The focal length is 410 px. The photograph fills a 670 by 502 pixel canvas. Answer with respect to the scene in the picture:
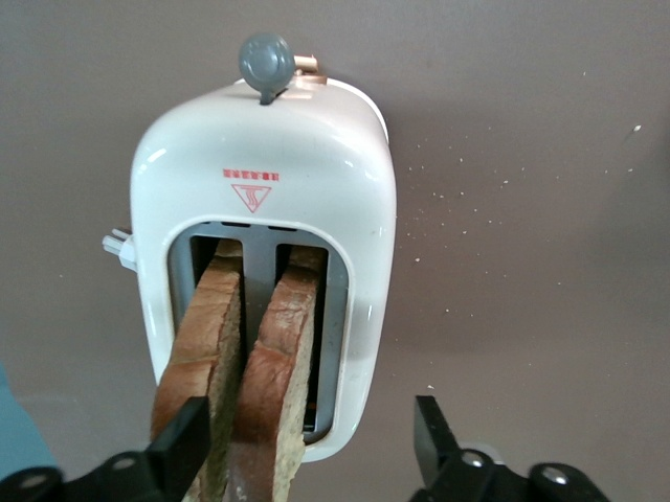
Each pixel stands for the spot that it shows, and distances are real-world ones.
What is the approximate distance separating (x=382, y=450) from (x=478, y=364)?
0.166 meters

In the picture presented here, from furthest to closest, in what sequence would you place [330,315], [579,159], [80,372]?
1. [80,372]
2. [579,159]
3. [330,315]

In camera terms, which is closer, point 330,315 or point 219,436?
point 219,436

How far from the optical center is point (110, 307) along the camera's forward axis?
404 millimetres

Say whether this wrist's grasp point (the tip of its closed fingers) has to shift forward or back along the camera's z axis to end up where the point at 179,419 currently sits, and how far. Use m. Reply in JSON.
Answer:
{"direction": "back", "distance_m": 0.032}

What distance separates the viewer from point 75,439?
19.52 inches

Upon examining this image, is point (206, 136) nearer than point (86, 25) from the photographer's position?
Yes

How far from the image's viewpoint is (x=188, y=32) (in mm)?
291

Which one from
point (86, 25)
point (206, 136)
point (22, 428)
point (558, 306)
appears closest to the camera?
point (206, 136)

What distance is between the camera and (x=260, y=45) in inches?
6.27

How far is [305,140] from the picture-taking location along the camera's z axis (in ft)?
0.540

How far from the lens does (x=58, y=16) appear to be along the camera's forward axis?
0.946ft

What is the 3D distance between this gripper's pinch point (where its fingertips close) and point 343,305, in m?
0.054

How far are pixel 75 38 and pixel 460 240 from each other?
33.9cm

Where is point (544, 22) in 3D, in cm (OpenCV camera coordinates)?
(14.5, -16.3, 28.2)

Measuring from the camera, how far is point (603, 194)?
33.6 centimetres

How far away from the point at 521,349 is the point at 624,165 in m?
0.195

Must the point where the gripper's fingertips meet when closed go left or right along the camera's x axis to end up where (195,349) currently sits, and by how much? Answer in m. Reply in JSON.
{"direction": "left", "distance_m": 0.049}

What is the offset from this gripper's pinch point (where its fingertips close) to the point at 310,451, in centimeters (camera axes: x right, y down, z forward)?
(-0.7, 5.9, 8.5)

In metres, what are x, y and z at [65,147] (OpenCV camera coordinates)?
(-0.225, -0.089, 0.331)

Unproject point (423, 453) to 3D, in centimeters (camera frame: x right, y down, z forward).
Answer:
(2.8, 6.6, 13.5)

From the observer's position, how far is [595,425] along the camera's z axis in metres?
0.457

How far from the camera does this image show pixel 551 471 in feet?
0.327

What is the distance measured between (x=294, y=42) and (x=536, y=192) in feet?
0.744

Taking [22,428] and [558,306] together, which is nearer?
[558,306]

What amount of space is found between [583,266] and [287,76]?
327 mm

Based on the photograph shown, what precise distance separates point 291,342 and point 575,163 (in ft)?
0.928
